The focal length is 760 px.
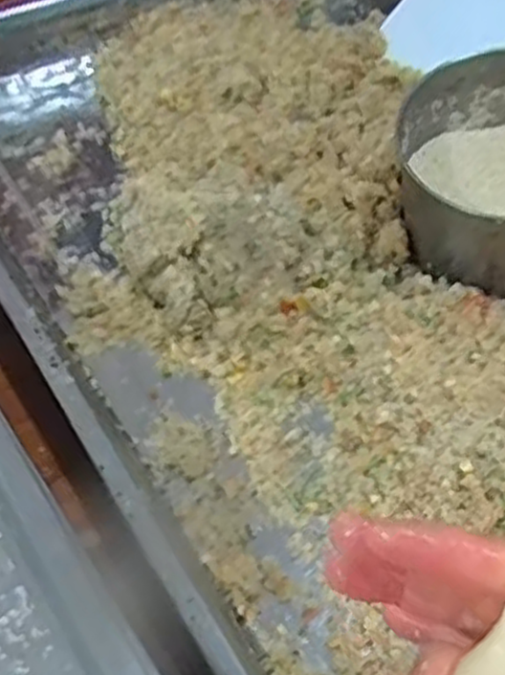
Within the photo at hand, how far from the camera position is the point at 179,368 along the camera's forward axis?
0.48m

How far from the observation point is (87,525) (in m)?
0.43

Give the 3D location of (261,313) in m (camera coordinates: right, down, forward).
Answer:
(0.007, -0.012, 0.485)

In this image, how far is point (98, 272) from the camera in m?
0.53

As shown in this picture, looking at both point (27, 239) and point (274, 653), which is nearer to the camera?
point (274, 653)

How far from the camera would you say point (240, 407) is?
46.3cm

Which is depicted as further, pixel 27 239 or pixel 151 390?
pixel 27 239

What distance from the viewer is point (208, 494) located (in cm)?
42.8

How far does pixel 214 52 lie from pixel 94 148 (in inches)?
4.92

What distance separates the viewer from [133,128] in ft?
1.99

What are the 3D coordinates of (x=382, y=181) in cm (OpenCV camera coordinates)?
(8.8, -10.0, 52.6)

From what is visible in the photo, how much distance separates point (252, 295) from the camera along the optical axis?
1.627ft

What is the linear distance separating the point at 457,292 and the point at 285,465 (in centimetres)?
14.5

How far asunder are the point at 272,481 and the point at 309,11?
0.43 metres

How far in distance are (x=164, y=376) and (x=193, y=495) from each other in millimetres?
85

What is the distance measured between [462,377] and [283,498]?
0.12 meters

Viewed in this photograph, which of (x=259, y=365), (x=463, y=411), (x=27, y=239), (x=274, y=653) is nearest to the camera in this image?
(x=274, y=653)

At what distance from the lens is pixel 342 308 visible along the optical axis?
484 millimetres

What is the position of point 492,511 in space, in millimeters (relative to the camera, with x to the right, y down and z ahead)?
(122, 89, 369)

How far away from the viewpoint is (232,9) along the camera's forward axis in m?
0.68

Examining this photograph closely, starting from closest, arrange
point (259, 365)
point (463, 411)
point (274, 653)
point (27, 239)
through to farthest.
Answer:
point (274, 653) → point (463, 411) → point (259, 365) → point (27, 239)

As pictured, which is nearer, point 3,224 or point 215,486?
point 215,486

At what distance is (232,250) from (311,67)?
0.22 metres
